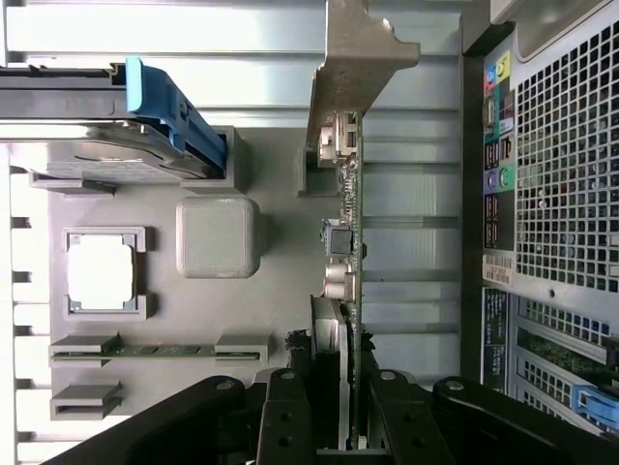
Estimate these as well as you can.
depth from camera for the silver metal end bracket at x=352, y=57
Give it in mm. A rough figure will do.
=> 100 mm
How far off is pixel x=121, y=193 from whoever took this picture in mm? A rough figure will do.
=> 269 mm
ok so pixel x=175, y=332 and pixel x=592, y=159, which one is further away from the camera in this shot
=> pixel x=175, y=332
depth from camera for pixel x=114, y=269
Give it in mm. A rough figure will do.
=> 255 mm
